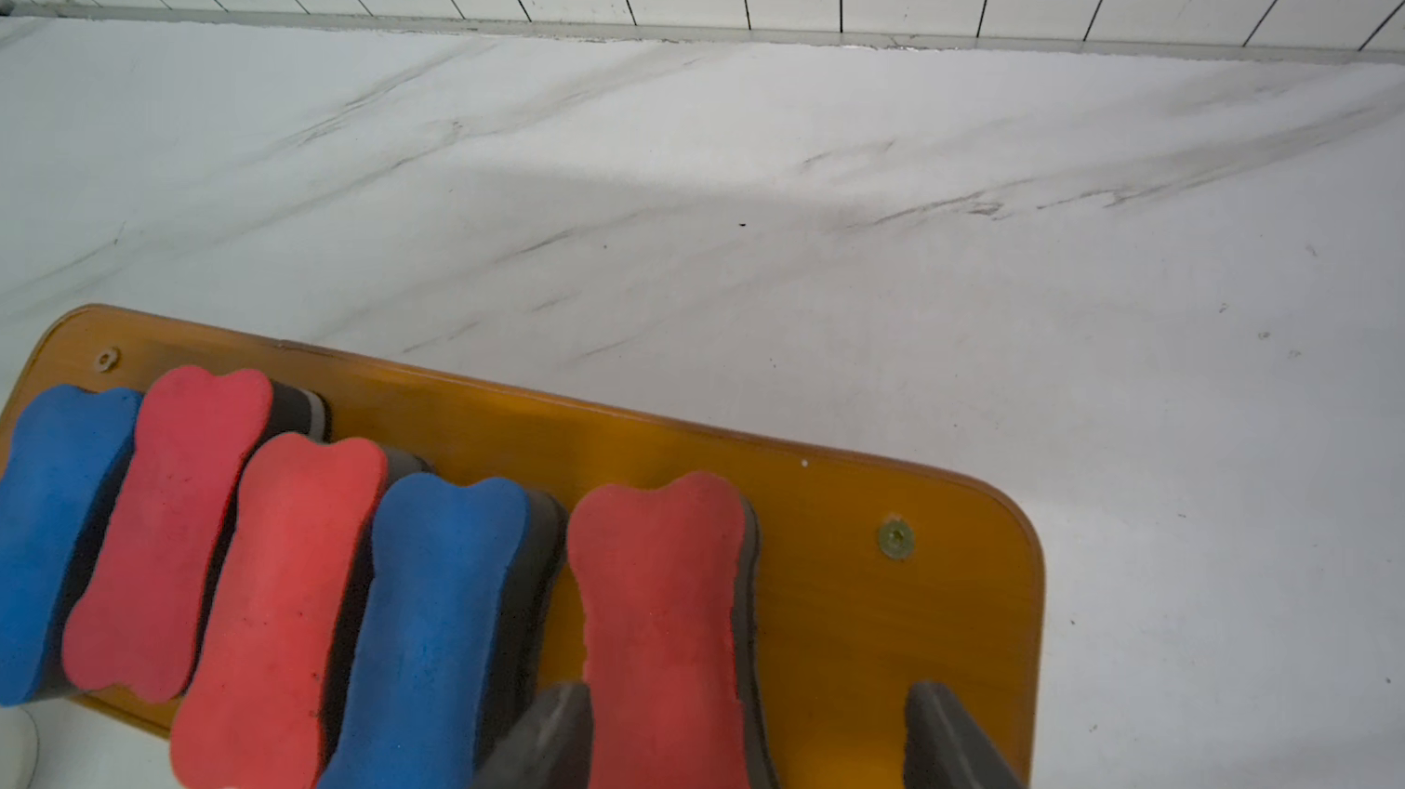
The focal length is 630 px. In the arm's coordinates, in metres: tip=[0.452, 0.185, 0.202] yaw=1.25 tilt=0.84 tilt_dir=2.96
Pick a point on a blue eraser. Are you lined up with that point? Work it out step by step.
Blue eraser: at (28, 568)
Where the gripper would land if it went straight down: (775, 693)
Offset right in the image ≈ -0.179 m
Offset up in the image ≈ 0.022 m
Image right, in the arm's axes = (cos(yaw), sin(yaw)) = (cos(1.25), sin(1.25)) = (0.315, 0.949)
Image up, in the arm's axes = (-sin(yaw), cos(yaw)) = (-0.949, 0.315)
Move = offset right × image right + offset up × image up = -0.179 × (0.315, 0.949) + 0.022 × (-0.949, 0.315) = (-0.077, -0.163) m
Goal = tip + move = (0.452, 0.185) + (-0.077, -0.163) = (0.375, 0.022) m
Distance to move = √((-0.077)² + (-0.163)²) = 0.180 m
Lined up (within 0.02 m)? 0.180 ≥ 0.02, so no
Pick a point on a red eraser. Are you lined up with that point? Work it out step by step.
Red eraser: at (207, 417)
Where the gripper would land if it went straight down: (775, 693)
Offset right in the image ≈ -0.140 m
Offset up in the image ≈ 0.056 m
Image right, in the arm's axes = (cos(yaw), sin(yaw)) = (cos(1.25), sin(1.25)) = (0.315, 0.949)
Image up, in the arm's axes = (-sin(yaw), cos(yaw)) = (-0.949, 0.315)
Move = offset right × image right + offset up × image up = -0.140 × (0.315, 0.949) + 0.056 × (-0.949, 0.315) = (-0.097, -0.115) m
Goal = tip + move = (0.452, 0.185) + (-0.097, -0.115) = (0.355, 0.070) m
Distance to move = √((-0.097)² + (-0.115)²) = 0.150 m
Lined up (within 0.02 m)? 0.150 ≥ 0.02, so no
